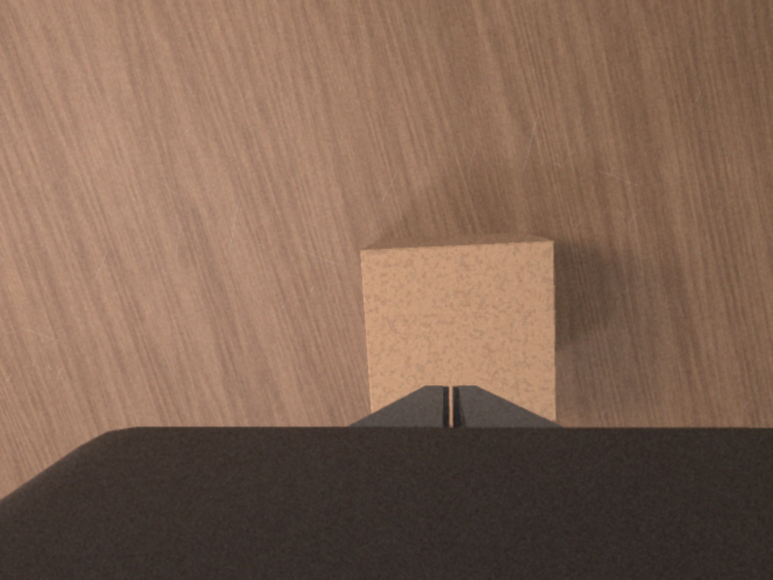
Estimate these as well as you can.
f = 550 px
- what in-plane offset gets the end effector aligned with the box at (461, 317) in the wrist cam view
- Right by 0.006 metres, up by 0.005 metres.
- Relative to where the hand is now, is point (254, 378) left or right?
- Left.
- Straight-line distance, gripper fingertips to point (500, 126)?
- ~0.203 metres.
